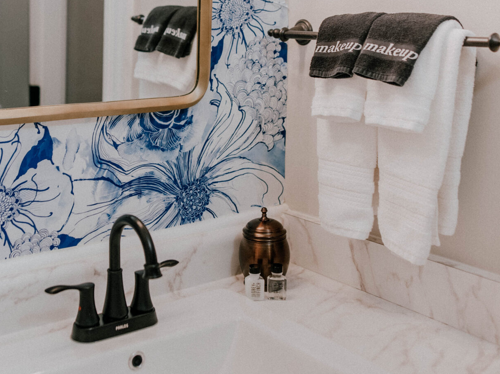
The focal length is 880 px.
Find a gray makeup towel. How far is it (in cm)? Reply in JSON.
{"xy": [396, 45], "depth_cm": 130.8}
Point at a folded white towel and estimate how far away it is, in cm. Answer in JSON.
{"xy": [420, 164], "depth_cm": 131.5}
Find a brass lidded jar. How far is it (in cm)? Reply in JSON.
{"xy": [263, 245], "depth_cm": 152.8}
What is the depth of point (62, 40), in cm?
138.6
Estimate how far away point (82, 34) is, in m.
1.403
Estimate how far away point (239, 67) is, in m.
1.611
